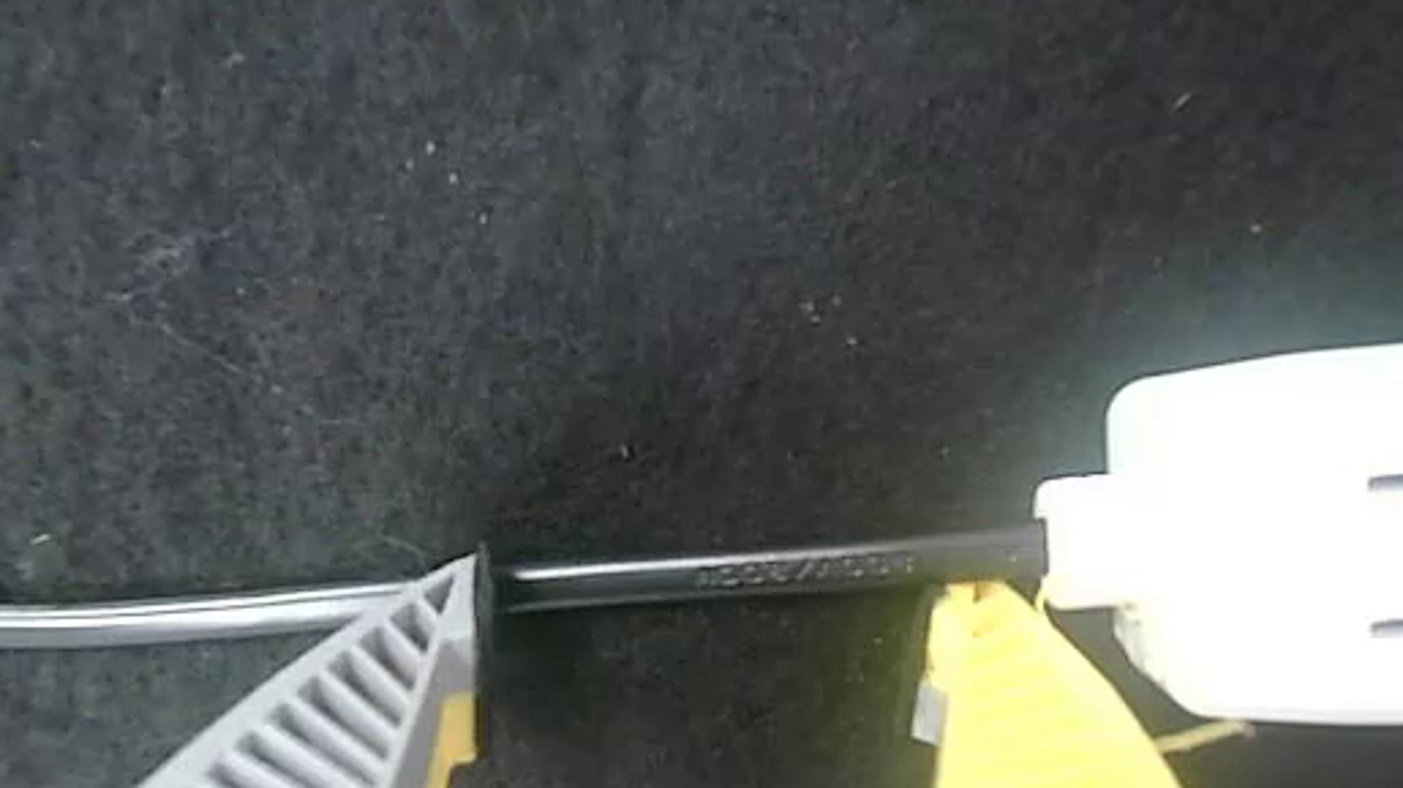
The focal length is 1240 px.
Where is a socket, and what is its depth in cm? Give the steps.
Location: (1314, 527)
Endpoints: (1276, 358), (1276, 721)
Apparent span = 721 - 358 = 363 px
Physical span: about 3.0 cm
Distance = focal length * physical span / apparent span = 1240 * 3.0 / 363 = 10.2 cm
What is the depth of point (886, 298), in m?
0.12
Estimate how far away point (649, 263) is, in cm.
11.7
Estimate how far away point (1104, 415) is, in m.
0.12
